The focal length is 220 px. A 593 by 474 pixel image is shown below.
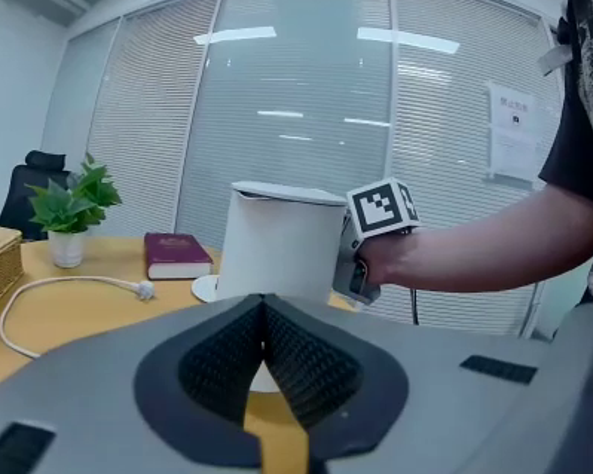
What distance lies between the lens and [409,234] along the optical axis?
0.286 m

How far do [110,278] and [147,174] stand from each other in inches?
42.45

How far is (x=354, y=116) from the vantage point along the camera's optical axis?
0.993 meters

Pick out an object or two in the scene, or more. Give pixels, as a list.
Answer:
- kettle (284, 241)

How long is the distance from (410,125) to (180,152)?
128.2 centimetres

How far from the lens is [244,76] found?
1.022m

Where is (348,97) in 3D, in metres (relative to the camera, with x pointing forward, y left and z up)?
(0.977, -0.282, 0.678)

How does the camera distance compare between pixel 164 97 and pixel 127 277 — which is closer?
pixel 127 277

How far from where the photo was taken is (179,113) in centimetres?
112.1

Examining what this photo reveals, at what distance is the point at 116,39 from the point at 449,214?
2.792 metres

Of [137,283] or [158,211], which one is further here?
[158,211]

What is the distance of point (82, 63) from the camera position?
3.833 ft

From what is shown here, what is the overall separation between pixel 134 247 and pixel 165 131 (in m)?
0.893

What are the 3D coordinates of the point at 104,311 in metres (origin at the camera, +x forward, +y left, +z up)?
(0.349, 0.360, -0.166)

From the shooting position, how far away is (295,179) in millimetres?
1092

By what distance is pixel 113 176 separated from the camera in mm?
1283

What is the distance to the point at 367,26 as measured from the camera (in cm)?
87.6

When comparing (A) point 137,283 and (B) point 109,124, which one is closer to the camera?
(A) point 137,283
